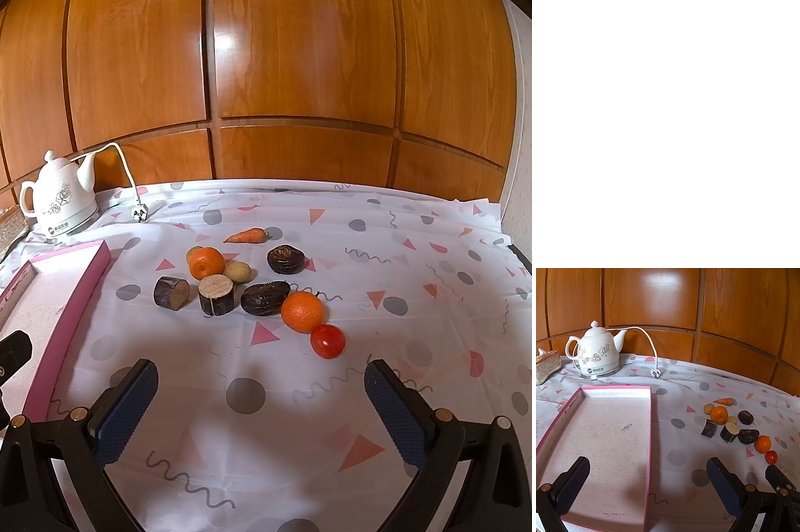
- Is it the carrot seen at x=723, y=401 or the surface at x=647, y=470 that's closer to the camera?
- The surface at x=647, y=470
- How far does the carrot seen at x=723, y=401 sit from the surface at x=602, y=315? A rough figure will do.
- 57 cm
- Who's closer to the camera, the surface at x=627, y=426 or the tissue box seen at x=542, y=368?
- The surface at x=627, y=426
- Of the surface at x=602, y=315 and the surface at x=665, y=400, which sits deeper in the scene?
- The surface at x=602, y=315
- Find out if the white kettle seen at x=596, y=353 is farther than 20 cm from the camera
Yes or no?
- Yes
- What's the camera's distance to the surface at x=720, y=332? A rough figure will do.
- 46 cm
